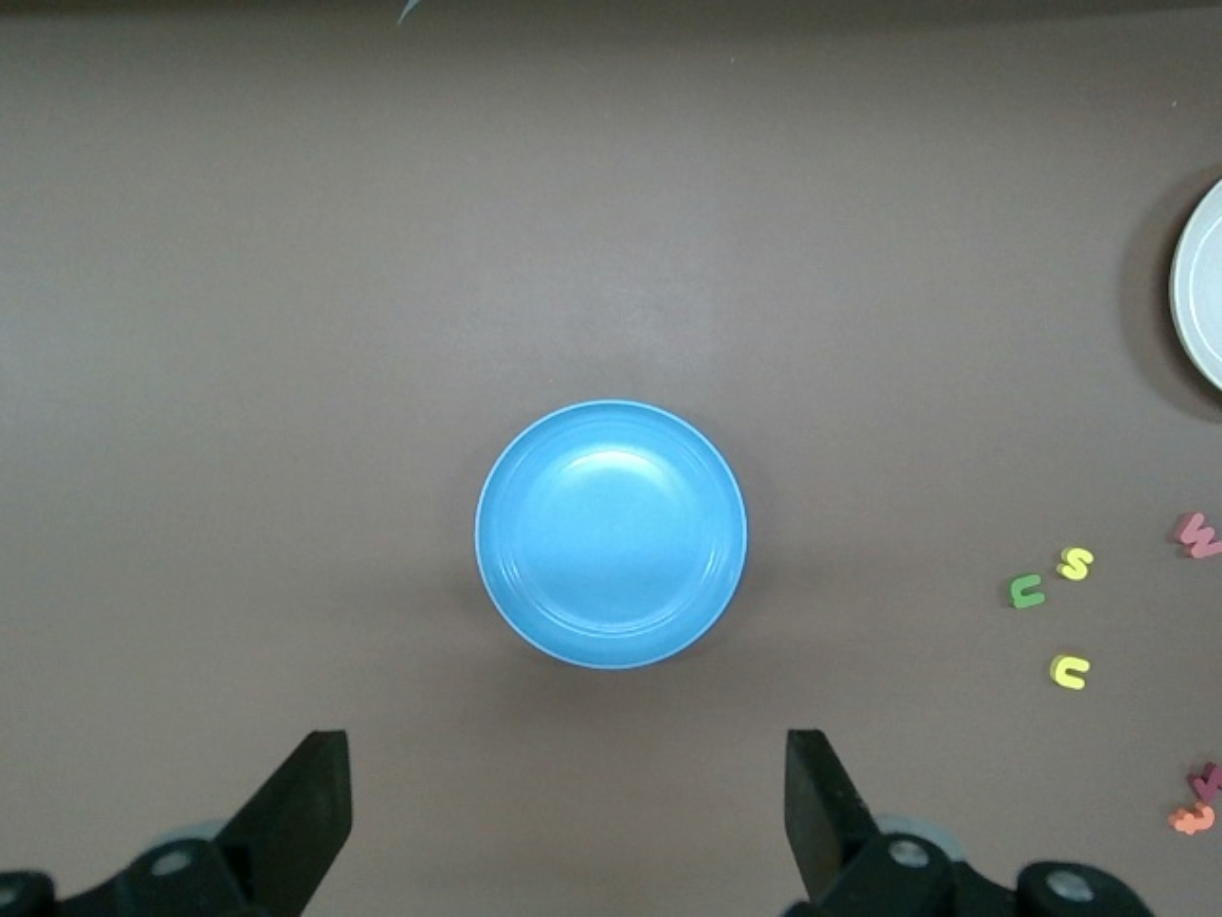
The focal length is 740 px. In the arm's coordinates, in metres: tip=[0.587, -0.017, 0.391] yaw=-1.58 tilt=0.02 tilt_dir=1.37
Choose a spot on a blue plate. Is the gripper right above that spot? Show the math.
Blue plate: pixel (613, 514)
Spot straight below the gripper: (612, 505)
Offset right in the image: about 0.001 m
Offset up in the image: about -0.007 m
Image right, in the arm's axes = (cos(yaw), sin(yaw)) = (cos(-1.58), sin(-1.58)) = (-0.009, -1.000)
Image up, in the arm's axes = (-sin(yaw), cos(yaw)) = (1.000, -0.009)
Move = offset right * image right + offset up * image up = 0.001 * (-0.009, -1.000) + (-0.007) * (1.000, -0.009) = (-0.007, -0.001) m
Target = tip + move = (0.587, -0.017) + (-0.007, -0.001) = (0.580, -0.018) m
Distance to move = sqrt((-0.007)^2 + (-0.001)^2) = 0.007 m
Lined up (within 0.02 m)? 0.007 < 0.02, so yes
